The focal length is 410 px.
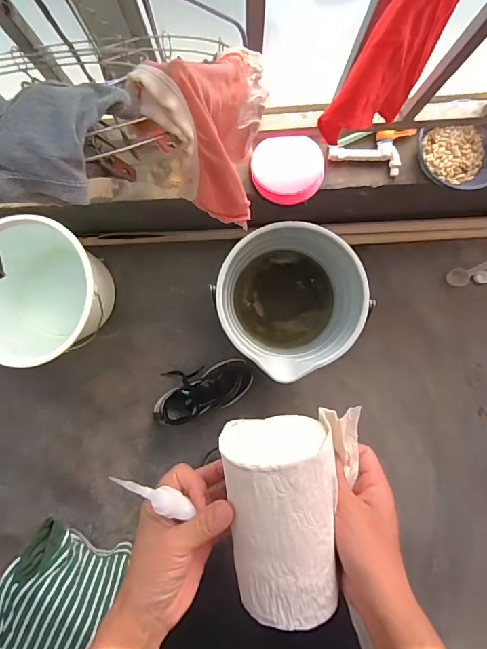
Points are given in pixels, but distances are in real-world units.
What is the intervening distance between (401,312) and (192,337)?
1.712 feet

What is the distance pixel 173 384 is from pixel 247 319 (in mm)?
249

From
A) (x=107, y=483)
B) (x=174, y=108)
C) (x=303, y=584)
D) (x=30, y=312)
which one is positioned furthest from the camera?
(x=107, y=483)

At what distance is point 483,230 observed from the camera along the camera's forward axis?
102.0 cm

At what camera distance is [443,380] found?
106.3cm

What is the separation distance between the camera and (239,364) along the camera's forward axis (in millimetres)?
1029

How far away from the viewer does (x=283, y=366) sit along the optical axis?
2.694 feet

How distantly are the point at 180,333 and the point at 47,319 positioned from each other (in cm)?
33.2

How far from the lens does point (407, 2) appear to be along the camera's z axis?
29.0 cm

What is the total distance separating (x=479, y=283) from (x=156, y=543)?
988 mm

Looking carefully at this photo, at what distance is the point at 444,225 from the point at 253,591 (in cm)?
95.9

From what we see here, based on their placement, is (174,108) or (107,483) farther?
(107,483)

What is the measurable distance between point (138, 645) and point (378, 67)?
0.481 metres

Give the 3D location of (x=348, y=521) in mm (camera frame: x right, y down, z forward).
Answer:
(84, 157, 359)

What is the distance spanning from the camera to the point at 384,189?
35.25 inches

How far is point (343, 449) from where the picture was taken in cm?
39.2

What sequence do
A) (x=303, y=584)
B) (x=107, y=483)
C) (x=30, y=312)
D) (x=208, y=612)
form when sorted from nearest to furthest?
(x=303, y=584) < (x=208, y=612) < (x=30, y=312) < (x=107, y=483)

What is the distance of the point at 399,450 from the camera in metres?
1.074

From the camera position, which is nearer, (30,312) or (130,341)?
(30,312)

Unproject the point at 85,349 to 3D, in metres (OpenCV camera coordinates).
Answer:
(-0.414, 0.063, 1.062)

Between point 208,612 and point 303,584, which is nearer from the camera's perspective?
point 303,584

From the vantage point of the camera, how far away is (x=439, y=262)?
105.5 centimetres

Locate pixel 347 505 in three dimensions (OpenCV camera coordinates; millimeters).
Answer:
(84, 147, 365)
